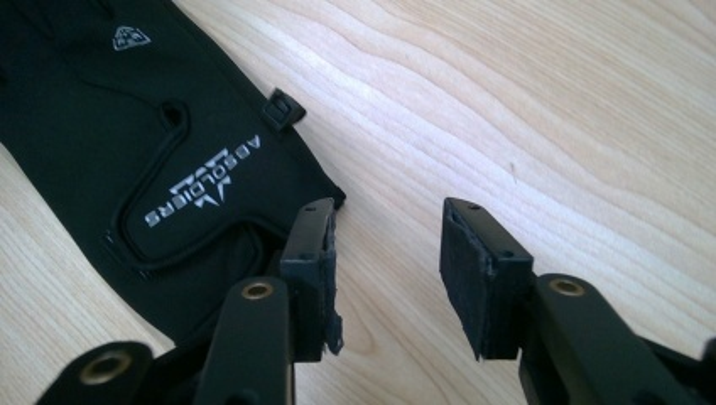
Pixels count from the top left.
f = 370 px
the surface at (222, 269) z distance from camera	13.9 cm
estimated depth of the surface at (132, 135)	15.3 cm
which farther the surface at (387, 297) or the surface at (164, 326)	The surface at (387, 297)
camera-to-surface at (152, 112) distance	15.3 cm
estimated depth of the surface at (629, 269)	15.7 cm
